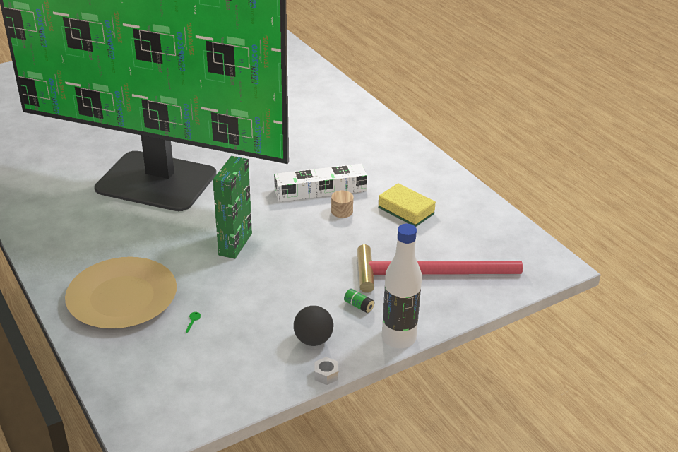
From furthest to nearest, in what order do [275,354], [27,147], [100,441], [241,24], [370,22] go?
[370,22]
[27,147]
[241,24]
[275,354]
[100,441]

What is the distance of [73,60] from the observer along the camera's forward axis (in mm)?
1859

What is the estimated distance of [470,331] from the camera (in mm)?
1630

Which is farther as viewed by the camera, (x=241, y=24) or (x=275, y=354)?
(x=241, y=24)

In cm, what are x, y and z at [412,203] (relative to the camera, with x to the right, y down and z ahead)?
(14.7, -4.5, 187.6)

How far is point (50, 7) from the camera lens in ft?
5.92

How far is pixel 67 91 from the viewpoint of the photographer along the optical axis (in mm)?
1910

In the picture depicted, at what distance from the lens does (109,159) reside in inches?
80.61

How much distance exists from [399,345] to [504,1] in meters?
3.19

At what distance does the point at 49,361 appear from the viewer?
2463 mm

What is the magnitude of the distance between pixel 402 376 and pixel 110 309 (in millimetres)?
1010

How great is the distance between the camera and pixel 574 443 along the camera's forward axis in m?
2.27

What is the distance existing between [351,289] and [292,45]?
1.05 m

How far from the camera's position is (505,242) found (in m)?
1.83

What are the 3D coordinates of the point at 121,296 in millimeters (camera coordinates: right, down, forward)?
(-392, 128, 1674)

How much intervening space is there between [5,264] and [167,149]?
3.603 ft

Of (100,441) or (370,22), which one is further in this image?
(370,22)
